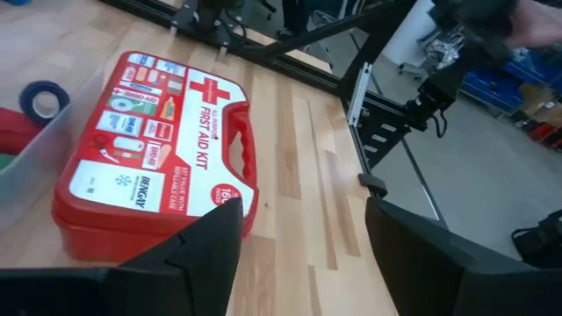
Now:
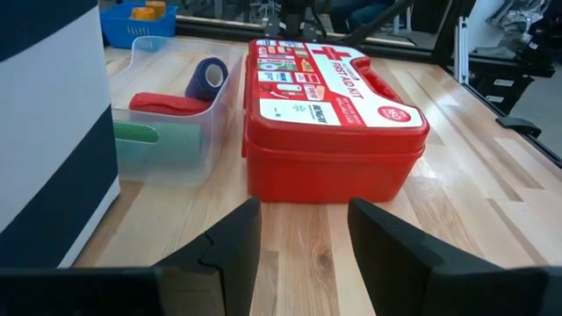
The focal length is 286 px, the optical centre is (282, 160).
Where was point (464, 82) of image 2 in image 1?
[353, 124]
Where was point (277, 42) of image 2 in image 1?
[156, 61]
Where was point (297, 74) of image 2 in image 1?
[150, 122]
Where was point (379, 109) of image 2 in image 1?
[214, 188]
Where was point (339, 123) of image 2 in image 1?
[158, 208]
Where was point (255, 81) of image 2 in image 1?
[90, 128]
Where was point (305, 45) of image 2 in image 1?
[187, 71]
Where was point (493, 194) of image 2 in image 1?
[316, 260]
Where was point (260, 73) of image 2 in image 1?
[105, 114]
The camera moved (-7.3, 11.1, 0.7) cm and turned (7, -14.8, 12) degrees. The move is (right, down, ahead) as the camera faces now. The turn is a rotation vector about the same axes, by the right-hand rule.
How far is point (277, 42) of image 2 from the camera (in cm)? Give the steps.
In image 1: (156, 61)
Lens distortion: small
Without the rotation = (156, 61) rotated by (-7, 14.8, -12) degrees = (227, 123)
Disparity in y = 123 − 42 = 81 px
Pixels from centre = 123 − 160 = -37 px
Depth = (focal length × move down − pixels from centre × move ahead) / disparity = (286 × 11.1 − (-37) × 0.7) / 81 = (3174.6 − (-25.9)) / 81 = 3200.5 / 81 = 39.5 cm
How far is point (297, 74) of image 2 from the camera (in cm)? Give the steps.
In image 1: (150, 122)
Lens distortion: small
Without the rotation = (150, 122) rotated by (-7, 14.8, -12) degrees = (231, 177)
Disparity in y = 177 − 74 = 103 px
Pixels from centre = 177 − 160 = 17 px
Depth = (focal length × move down − pixels from centre × move ahead) / disparity = (286 × 11.1 − 17 × 0.7) / 103 = (3174.6 − 11.9) / 103 = 3162.7 / 103 = 30.7 cm
